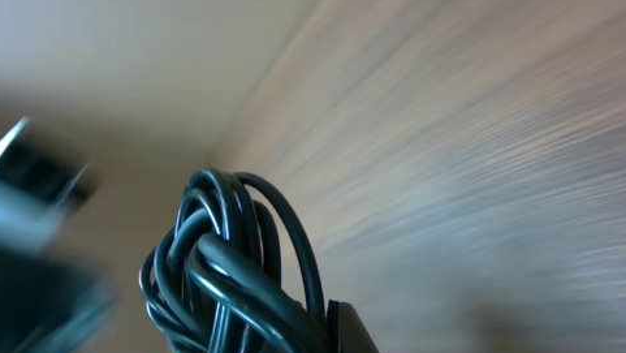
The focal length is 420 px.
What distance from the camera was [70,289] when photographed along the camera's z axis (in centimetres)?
24.7

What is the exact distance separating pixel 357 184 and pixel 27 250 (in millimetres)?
232

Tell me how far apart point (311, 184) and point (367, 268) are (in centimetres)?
15.1

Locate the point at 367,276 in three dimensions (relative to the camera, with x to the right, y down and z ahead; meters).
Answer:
(0.040, 0.072, 0.304)

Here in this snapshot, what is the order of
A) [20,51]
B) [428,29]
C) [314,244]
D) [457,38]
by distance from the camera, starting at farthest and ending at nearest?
1. [20,51]
2. [314,244]
3. [428,29]
4. [457,38]

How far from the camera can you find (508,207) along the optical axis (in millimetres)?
211

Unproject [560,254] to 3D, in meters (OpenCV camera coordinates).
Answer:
(0.107, 0.034, 0.180)

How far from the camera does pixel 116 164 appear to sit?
98.0 cm

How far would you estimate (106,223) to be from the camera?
931mm

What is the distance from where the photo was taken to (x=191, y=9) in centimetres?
66.5

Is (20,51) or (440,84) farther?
(20,51)

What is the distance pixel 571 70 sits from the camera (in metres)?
0.200

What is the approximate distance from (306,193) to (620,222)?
0.309 meters

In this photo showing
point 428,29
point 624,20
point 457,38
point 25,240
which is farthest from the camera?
point 428,29

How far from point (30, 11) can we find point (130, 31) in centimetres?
16.2

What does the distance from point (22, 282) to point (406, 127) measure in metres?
0.262

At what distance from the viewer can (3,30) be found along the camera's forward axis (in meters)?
0.743

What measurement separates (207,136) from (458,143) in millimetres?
790

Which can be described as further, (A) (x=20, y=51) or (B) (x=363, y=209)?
(A) (x=20, y=51)

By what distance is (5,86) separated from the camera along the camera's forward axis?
880 mm

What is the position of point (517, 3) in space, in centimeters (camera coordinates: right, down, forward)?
(12.3, -10.4, 24.6)

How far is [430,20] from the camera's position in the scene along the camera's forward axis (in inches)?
12.84

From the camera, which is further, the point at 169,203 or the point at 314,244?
the point at 169,203
